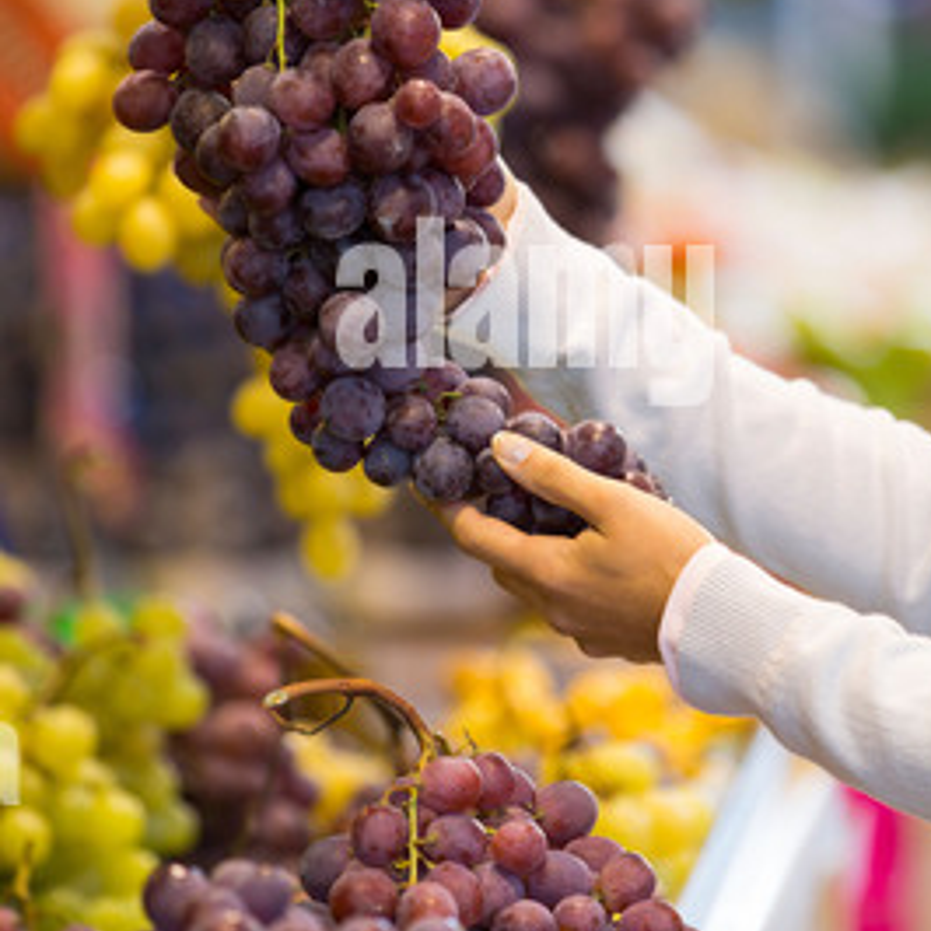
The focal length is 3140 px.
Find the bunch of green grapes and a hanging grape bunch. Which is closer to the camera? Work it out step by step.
Bunch of green grapes: pixel (187, 246), depth: about 143.5 cm
Hanging grape bunch: pixel (341, 134), depth: about 117.1 cm
Comparison: 117.1 < 143.5
Closer: hanging grape bunch
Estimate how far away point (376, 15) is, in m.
1.162
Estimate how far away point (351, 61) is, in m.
1.161
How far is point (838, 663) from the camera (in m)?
1.228
